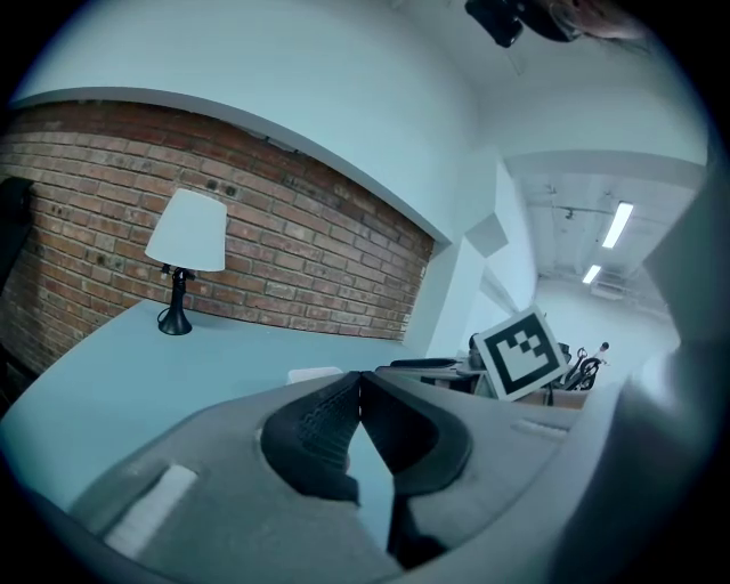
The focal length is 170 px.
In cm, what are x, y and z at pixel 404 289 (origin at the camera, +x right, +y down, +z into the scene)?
(24.0, -0.3, 97.1)

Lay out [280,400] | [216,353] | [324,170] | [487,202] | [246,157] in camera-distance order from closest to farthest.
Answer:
1. [280,400]
2. [216,353]
3. [246,157]
4. [324,170]
5. [487,202]

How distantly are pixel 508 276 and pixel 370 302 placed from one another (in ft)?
6.252

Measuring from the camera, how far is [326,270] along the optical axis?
707 mm

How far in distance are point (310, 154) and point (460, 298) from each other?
1057 mm

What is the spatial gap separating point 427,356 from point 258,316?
0.875m

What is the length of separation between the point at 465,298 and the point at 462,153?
0.953 m

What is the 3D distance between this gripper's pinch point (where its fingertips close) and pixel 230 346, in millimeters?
484

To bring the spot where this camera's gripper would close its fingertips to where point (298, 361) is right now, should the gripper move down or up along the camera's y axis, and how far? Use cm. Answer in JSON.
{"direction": "down", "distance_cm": 15.8}

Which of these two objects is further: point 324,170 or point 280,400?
point 324,170

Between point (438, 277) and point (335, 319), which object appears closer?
point (335, 319)

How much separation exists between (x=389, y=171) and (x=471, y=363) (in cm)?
71.5

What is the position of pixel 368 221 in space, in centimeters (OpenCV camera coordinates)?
(3.0, -31.2, 76.0)

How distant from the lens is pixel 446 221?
33.66 inches

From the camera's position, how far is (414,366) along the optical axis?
0.231 m

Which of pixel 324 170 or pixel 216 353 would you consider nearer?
pixel 216 353

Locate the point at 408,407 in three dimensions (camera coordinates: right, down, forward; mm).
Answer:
(21, 53, 67)

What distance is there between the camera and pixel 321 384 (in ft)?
0.282

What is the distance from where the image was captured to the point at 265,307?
0.604m

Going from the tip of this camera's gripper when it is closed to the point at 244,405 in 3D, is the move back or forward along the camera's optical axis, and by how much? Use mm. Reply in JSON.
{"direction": "back", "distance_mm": 53}

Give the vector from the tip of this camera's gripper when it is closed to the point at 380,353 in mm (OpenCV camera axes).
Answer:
(72, 231, 632)

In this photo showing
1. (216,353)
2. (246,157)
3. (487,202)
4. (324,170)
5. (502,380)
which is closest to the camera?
(502,380)

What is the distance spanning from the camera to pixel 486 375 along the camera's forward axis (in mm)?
113

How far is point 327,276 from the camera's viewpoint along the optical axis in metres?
0.715

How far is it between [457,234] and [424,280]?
0.336 m

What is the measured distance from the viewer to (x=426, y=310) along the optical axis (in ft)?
3.217

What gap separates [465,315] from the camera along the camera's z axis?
1059 millimetres
